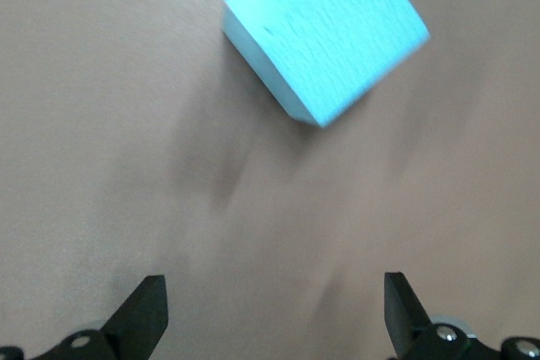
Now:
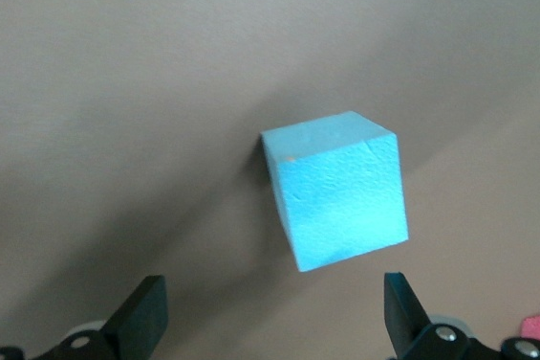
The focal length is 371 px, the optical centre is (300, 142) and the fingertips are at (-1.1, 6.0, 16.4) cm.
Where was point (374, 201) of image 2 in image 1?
[366, 2]
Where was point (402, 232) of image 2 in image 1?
[419, 29]
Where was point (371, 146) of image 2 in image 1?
out of view
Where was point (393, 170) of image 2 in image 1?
out of view
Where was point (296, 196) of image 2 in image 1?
[267, 29]
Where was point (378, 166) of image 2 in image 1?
out of view
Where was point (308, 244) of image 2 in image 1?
[312, 86]
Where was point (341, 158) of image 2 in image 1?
out of view
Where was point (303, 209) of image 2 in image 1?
[283, 41]
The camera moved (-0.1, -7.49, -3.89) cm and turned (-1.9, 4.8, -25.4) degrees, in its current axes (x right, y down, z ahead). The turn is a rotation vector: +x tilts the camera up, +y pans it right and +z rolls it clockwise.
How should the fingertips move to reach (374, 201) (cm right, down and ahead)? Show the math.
In image 1: (366, 2)
Lens distortion: small
With the camera's turn undone = (366, 2) rotated by (1.9, -4.8, 25.4) degrees = (392, 26)
Shift in y = 26 − 201 = -175 px
Pixels from centre = 26 − 142 = -116 px
Depth = (focal length × move down − pixels from centre × move ahead) ÷ shift = (371 × (-7.49) − (-116) × (-3.89)) ÷ (-175) = (-2778.79 − 451.24) ÷ (-175) = -3230.03 ÷ (-175) = 18.5 cm
Right of the camera = (x − centre x) × depth ÷ focal length = (374 − 300) × 18.5 ÷ 371 = 3.7 cm
Down from the camera = (y − centre y) × depth ÷ focal length = (201 − 142) × 18.5 ÷ 371 = 2.9 cm
Offset = (right, down, depth) − fingertips = (3.7, 2.9, 18.5) − (-1.1, 6.0, 16.4) = (4.8, -3.1, 2.1) cm
If I closed now, would that point be between the fingertips? no
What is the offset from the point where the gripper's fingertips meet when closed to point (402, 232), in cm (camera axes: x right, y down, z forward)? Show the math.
In image 1: (419, 29)
Lens distortion: small
With the camera's turn undone = (419, 29) rotated by (1.9, -4.8, 25.4) degrees = (426, 74)
Shift in y = 74 − 232 = -158 px
Pixels from centre = 74 − 142 = -68 px
Depth = (focal length × move down − pixels from centre × move ahead) ÷ shift = (371 × (-7.49) − (-68) × (-3.89)) ÷ (-158) = (-2778.79 − 264.52) ÷ (-158) = -3043.31 ÷ (-158) = 19.3 cm
Right of the camera = (x − centre x) × depth ÷ focal length = (402 − 300) × 19.3 ÷ 371 = 5.3 cm
Down from the camera = (y − centre y) × depth ÷ focal length = (232 − 142) × 19.3 ÷ 371 = 4.7 cm
Offset = (right, down, depth) − fingertips = (5.3, 4.7, 19.3) − (-1.1, 6.0, 16.4) = (6.4, -1.3, 2.9) cm
If I closed now, would that point be between the fingertips? no
